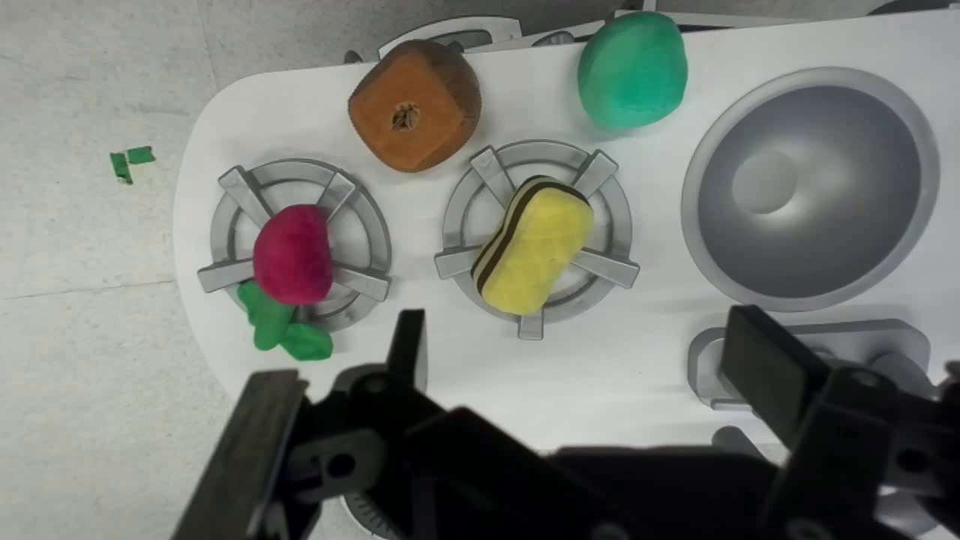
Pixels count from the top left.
### Am I right that the brown round toy is wider than 40 millimetres?
yes

### Depth reading at the green ball? A rough figure will do.
about 321 millimetres

### What's the length of the vector from the sink at (x=817, y=254) to the green ball at (x=634, y=72)? A rough figure will do.
about 198 millimetres

